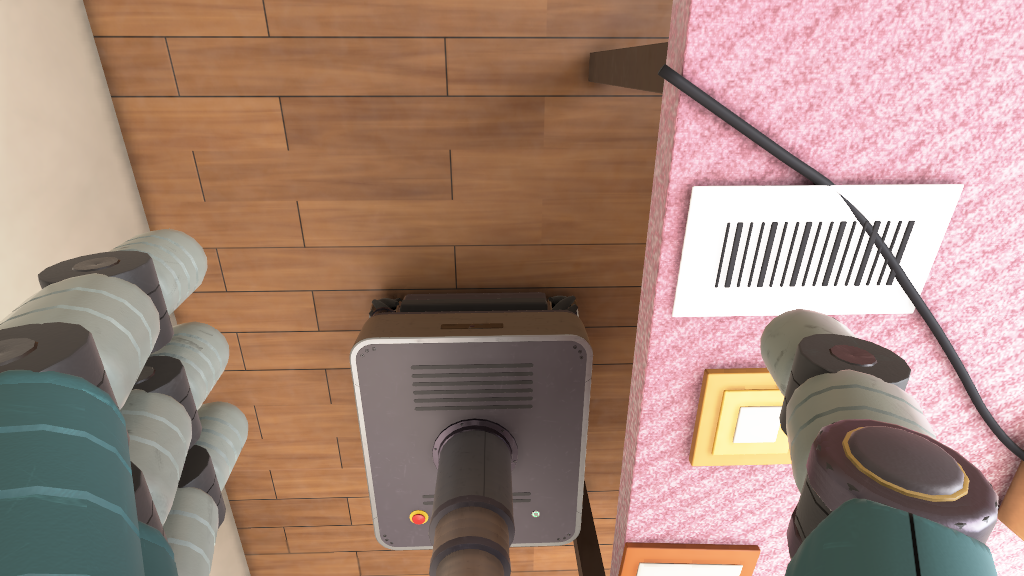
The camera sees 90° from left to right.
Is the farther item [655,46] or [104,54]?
[104,54]

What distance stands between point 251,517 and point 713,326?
5.516 ft

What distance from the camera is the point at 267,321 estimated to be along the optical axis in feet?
4.519

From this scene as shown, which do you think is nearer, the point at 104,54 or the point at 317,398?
the point at 104,54

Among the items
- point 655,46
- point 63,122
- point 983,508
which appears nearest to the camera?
point 983,508

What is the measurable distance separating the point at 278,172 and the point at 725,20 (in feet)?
3.552

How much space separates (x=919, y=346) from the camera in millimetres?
566

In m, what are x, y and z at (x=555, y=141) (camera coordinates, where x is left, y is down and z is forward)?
(-0.103, -0.348, 1.215)

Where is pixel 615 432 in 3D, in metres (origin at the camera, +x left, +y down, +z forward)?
(-0.316, 0.441, 1.564)

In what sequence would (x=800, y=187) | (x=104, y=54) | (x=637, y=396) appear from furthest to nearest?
(x=104, y=54)
(x=637, y=396)
(x=800, y=187)

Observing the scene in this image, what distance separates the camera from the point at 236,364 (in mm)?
1427

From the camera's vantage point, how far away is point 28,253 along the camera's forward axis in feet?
3.077

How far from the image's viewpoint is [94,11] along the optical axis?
1.078m

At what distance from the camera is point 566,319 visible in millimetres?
1176

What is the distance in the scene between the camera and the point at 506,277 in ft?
4.427

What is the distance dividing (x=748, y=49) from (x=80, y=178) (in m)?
1.257

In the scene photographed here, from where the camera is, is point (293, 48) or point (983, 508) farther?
point (293, 48)

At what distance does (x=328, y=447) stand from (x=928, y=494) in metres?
1.641

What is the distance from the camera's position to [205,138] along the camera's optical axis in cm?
118.6

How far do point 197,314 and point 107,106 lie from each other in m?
0.528

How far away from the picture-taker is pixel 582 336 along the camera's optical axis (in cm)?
112.1

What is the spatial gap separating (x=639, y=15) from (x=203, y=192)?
1091 millimetres

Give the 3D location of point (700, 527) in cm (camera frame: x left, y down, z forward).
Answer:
(-24.5, 31.1, 66.6)
